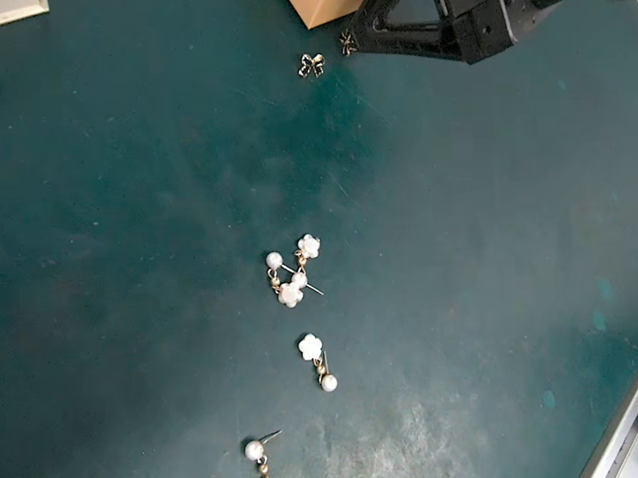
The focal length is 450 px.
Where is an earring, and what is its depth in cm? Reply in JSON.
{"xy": [311, 345], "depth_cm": 23.0}
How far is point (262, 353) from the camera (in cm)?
21.9
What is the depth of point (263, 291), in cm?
22.5
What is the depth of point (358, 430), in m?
0.236
